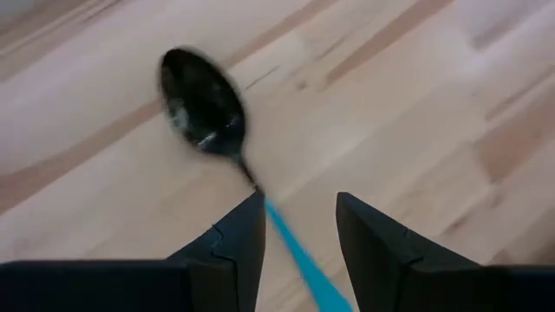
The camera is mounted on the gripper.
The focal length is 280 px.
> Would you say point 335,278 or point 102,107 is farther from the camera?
Point 335,278
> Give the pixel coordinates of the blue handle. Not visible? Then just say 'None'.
299,255
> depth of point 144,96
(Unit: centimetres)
~15.7 centimetres
